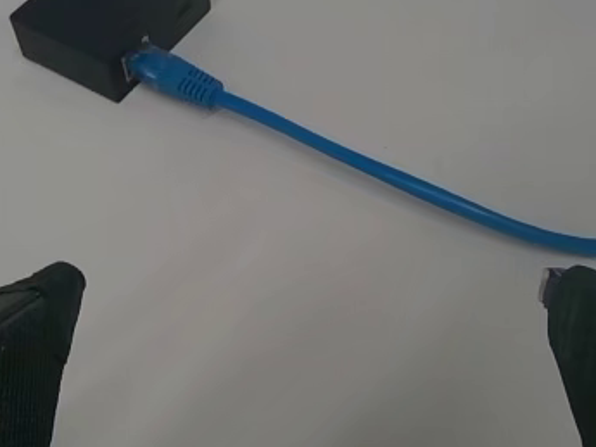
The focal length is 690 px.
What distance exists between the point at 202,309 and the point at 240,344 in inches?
0.58

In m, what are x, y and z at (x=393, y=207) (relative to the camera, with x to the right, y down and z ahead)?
(0.028, -0.005, 0.202)

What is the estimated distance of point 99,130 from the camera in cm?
21.7

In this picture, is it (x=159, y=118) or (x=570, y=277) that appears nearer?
(x=570, y=277)

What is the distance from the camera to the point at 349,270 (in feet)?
0.624

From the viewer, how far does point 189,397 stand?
0.166 meters

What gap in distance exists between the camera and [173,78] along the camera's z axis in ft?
0.711

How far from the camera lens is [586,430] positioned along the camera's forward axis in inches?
3.53

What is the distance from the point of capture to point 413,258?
0.192 metres

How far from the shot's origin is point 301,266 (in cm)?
19.1

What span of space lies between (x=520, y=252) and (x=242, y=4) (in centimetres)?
13.4

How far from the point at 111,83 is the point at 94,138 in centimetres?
1.9

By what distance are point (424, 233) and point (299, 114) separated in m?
0.057

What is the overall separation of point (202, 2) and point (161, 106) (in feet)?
0.150

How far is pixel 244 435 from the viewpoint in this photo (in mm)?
159

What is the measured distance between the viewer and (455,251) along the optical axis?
0.193 metres

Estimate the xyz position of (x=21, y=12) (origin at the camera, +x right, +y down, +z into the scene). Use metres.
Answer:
(-0.093, -0.071, 0.225)

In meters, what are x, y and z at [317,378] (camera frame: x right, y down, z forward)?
(0.005, 0.039, 0.169)

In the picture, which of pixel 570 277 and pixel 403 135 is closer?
pixel 570 277

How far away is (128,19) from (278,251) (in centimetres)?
9.5
